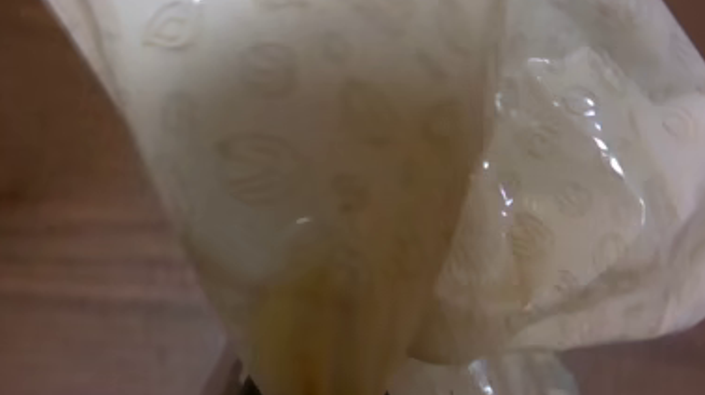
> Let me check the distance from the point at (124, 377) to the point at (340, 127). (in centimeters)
16.3
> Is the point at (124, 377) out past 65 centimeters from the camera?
No
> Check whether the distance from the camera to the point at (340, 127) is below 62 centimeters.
Yes
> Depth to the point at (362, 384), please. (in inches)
3.0
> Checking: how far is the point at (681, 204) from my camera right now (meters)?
0.298
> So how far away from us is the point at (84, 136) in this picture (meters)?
0.311
